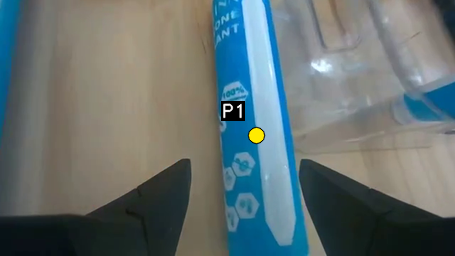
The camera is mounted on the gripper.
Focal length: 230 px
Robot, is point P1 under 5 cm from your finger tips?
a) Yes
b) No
a
